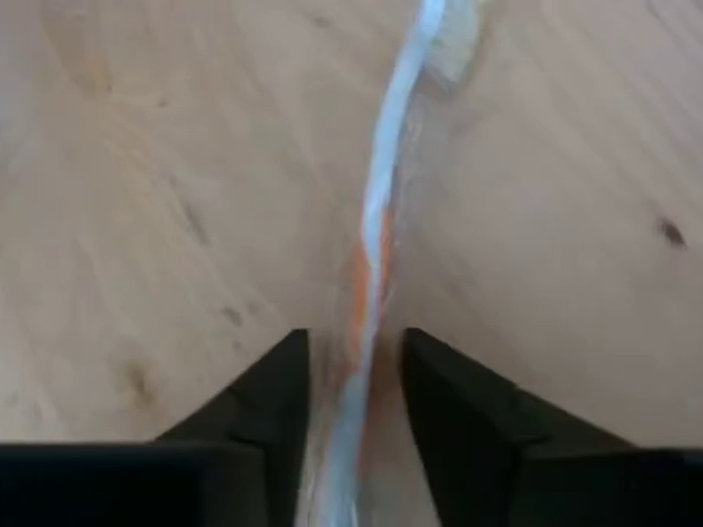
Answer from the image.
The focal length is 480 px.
Can you tell how far pixel (x=554, y=111) is from the camera (m)? Leave out the unit.
0.110
Distance of the pink-white brush handle at pixel (x=384, y=220) from the lens (m)? Leave out the unit.
0.112
Find the depth of pixel (x=34, y=334). Report lengths in m. Leave out the unit.
0.120
Estimate the real-world distance between pixel (x=177, y=25) and the pink-white brush handle at pixel (x=384, y=220). Report lengths in m. Leave out the unit.
0.078
Report the depth value at pixel (x=577, y=211). Report lengths in m. Leave out the unit.
0.107
Depth to pixel (x=382, y=211), please. Report lengths in m. Leave out the unit.
0.112
Measure the straight-line distance from pixel (x=34, y=334) to pixel (x=554, y=111). Report lengths in m. Leave out the unit.
0.141
